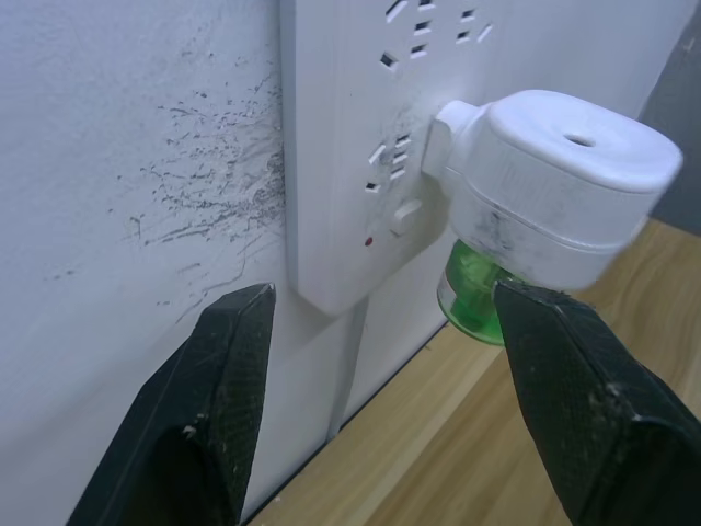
<question>Would the point at x=105, y=91 be more than 2 in from the camera in this shot?</question>
<answer>Yes</answer>
<question>distance the heater at x=558, y=174 and the point at x=537, y=420
(Unit: inches) Reply in plain English.</question>
<answer>Just about 2 in.</answer>
<question>distance camera the point at x=205, y=31
(Unit: inches) Reply in plain English.</question>
<answer>Its depth is about 4 in.</answer>
<question>need distance the point at x=61, y=324 to the point at x=32, y=125
(Unit: inches) Reply in plain English.</question>
<answer>2 in</answer>
<question>Distance of the point at x=205, y=31 relative to the point at x=646, y=299 (inches)? Reply in plain English.</question>
<answer>roughly 21 in</answer>
<question>Which of these two is further from the camera: the point at x=537, y=420, the heater at x=558, y=174? Reply in plain English.</question>
<answer>Probably the heater at x=558, y=174.</answer>
<question>What is the depth value of the point at x=61, y=324 (inches)? Reply in plain English.</question>
<answer>5 in, roughly.</answer>
